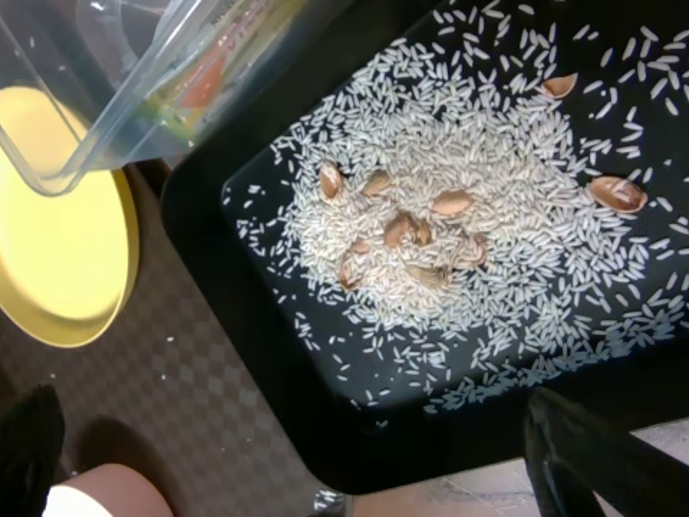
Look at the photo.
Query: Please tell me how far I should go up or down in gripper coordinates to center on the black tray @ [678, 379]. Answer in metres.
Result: The up/down move of the end effector in its own frame that lines it up with the black tray @ [678, 379] is 0.044 m down.
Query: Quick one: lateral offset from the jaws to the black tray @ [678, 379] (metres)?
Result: About 0.149 m right, I think.
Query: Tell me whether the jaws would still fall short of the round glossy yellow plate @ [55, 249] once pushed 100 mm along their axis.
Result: yep
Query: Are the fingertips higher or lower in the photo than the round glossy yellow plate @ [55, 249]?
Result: The fingertips are lower in the photo.
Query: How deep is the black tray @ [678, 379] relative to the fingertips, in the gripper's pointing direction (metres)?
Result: 0.069 m in the pointing direction.
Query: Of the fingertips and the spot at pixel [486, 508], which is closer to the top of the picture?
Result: The fingertips are closer to the top edge than the spot at pixel [486, 508].
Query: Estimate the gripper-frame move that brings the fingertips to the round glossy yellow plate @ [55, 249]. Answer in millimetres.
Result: It's 177 mm left, 70 mm down and 250 mm forward.
